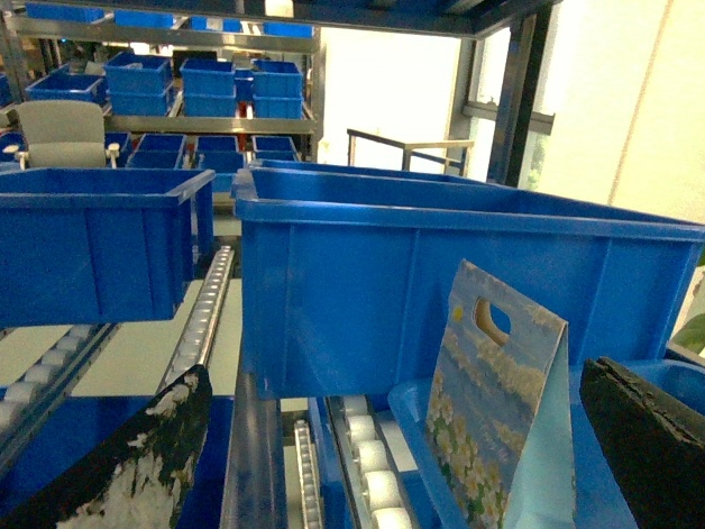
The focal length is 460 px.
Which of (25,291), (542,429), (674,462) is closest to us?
(674,462)

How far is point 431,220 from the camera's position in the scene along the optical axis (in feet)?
1.167

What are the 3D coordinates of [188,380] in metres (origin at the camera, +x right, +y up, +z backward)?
(-0.033, -0.023, -0.090)

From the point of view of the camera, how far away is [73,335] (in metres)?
0.566

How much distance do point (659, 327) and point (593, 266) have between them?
0.126 meters

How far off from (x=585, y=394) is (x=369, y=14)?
3.035 ft

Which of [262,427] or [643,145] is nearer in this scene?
[262,427]

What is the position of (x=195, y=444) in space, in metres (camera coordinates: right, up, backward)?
(-0.032, -0.036, -0.091)

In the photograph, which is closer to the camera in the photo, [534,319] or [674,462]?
[674,462]

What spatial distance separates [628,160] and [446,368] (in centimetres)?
148.3

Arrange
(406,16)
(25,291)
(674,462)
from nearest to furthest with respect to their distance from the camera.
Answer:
(674,462)
(25,291)
(406,16)

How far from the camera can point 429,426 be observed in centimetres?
34.9

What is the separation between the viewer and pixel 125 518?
6.9 cm

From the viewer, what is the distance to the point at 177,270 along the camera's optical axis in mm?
624

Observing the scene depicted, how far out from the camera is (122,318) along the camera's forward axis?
593 mm

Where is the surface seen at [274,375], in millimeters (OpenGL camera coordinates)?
(-64, -92, -374)

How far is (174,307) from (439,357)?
1.385 ft

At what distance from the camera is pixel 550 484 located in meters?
0.240

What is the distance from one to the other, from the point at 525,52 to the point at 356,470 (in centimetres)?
77.2

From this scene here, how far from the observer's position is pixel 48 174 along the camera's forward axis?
0.875 metres

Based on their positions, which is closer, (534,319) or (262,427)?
(534,319)

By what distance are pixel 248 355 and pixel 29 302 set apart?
1.162ft

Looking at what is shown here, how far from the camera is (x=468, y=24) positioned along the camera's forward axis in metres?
0.890
